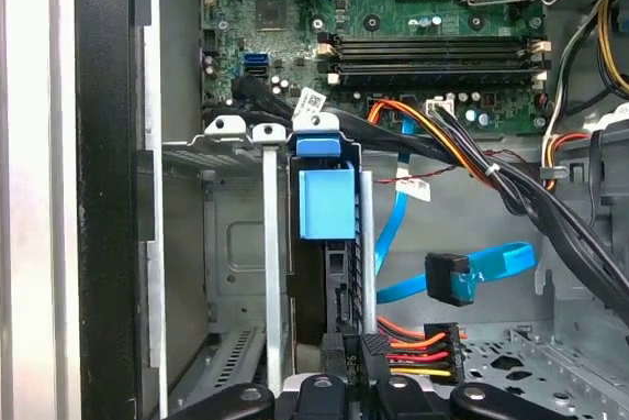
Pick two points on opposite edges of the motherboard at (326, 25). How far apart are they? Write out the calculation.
Real span ≈ 24.2 cm
Endpoints: (202, 25), (543, 25)
Apparent span = 543 - 202 = 341 px
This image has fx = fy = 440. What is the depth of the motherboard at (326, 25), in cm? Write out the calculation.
Depth = focal length × real span / apparent span = 440 × 24.2 / 341 = 31.2 cm
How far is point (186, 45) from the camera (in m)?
0.265
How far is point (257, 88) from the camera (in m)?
0.249
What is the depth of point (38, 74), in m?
0.321
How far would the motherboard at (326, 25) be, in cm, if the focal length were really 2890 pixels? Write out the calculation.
Depth = focal length × real span / apparent span = 2890 × 24.2 / 341 = 205.1 cm
